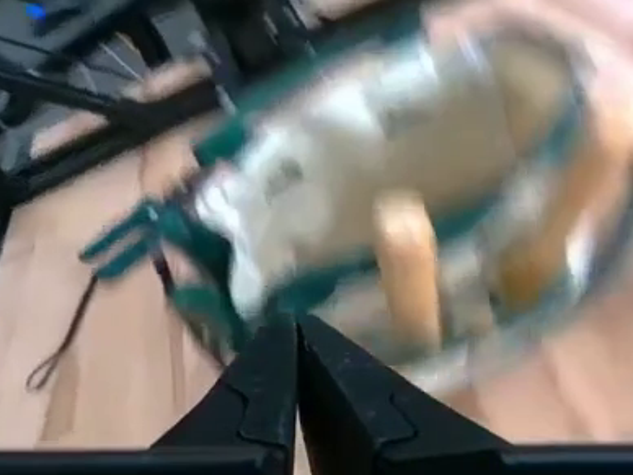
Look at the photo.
> how far away is the spot at pixel (597, 415) from the camera in this shot
Roughly is fine.
28 centimetres.
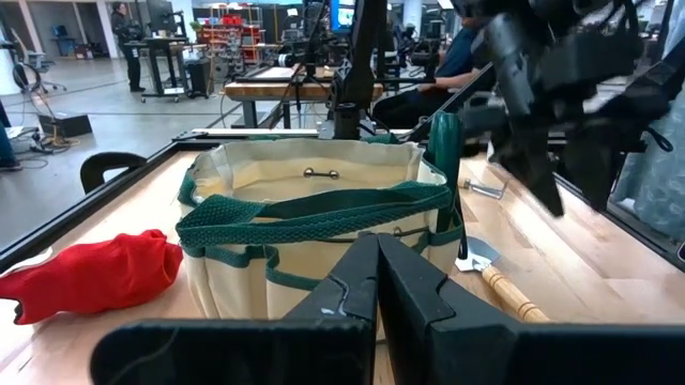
> how far away is the spot at pixel (246, 358) from the camera in this shot
Roughly is fine.
4 centimetres.
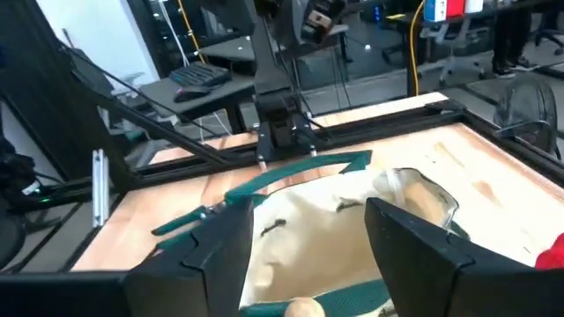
> how far away is the spot at pixel (49, 245) from the camera in this shot
Roughly is fine.
206 centimetres.
